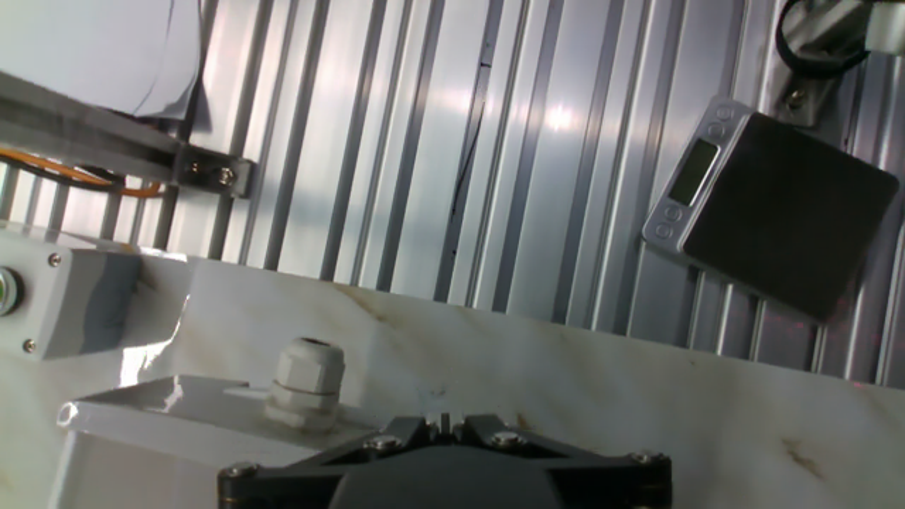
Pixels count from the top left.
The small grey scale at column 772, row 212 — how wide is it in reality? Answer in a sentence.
The real width of the small grey scale at column 772, row 212 is roughly 12.4 cm.
